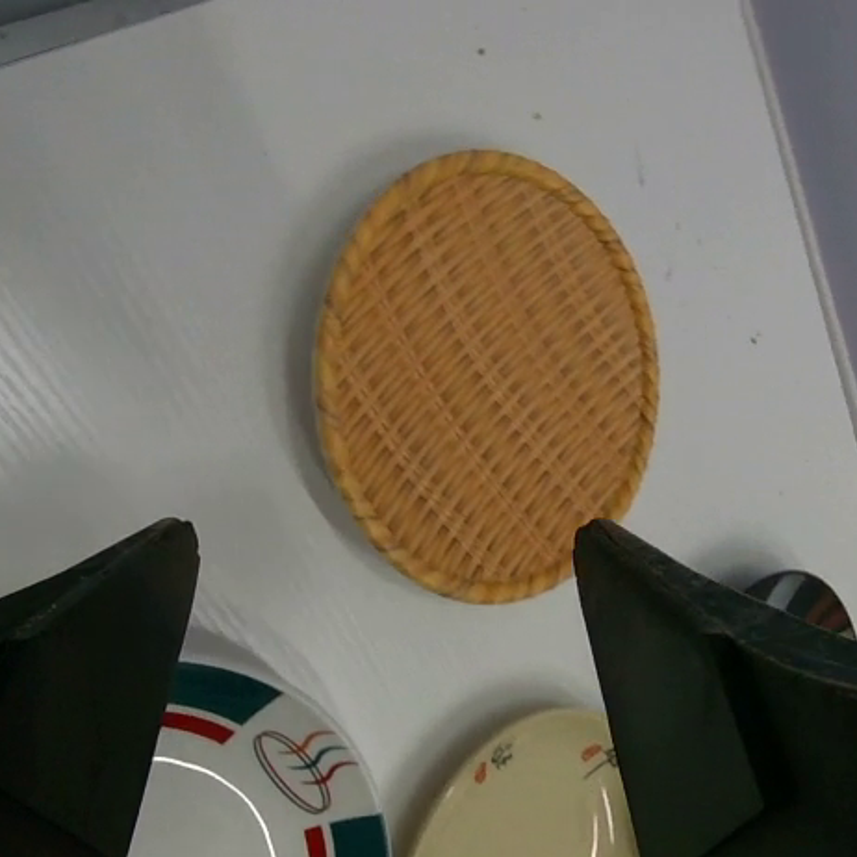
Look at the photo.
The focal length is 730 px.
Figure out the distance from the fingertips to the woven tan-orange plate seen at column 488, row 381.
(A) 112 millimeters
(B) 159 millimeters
(B) 159 millimeters
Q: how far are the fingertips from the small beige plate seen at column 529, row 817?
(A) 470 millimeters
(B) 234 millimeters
(B) 234 millimeters
